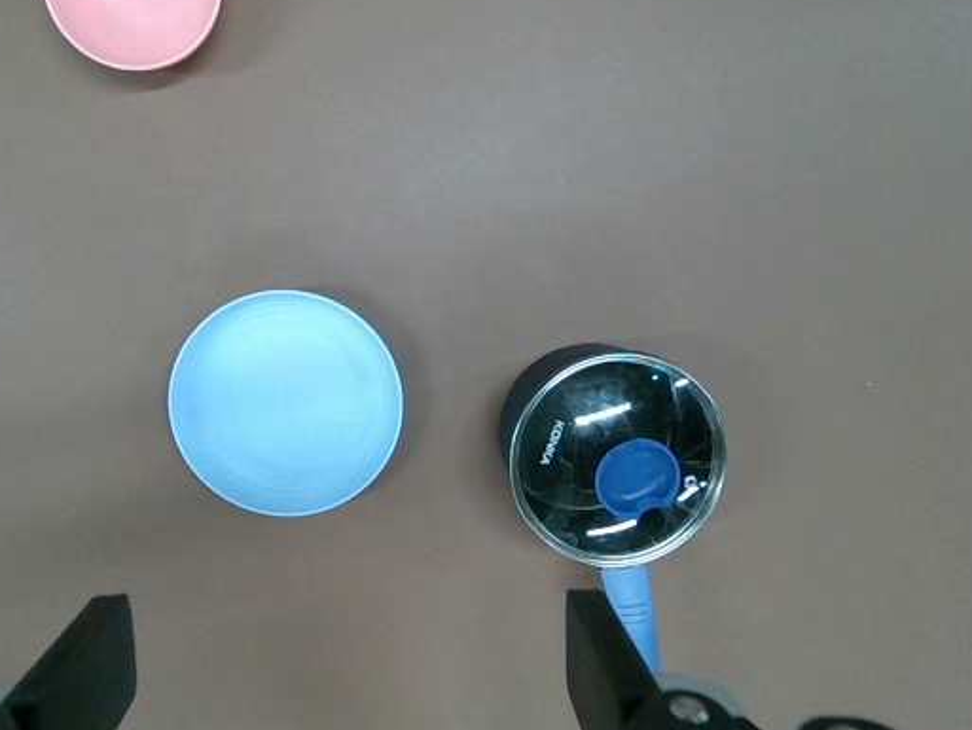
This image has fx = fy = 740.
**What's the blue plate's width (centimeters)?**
20.0 cm

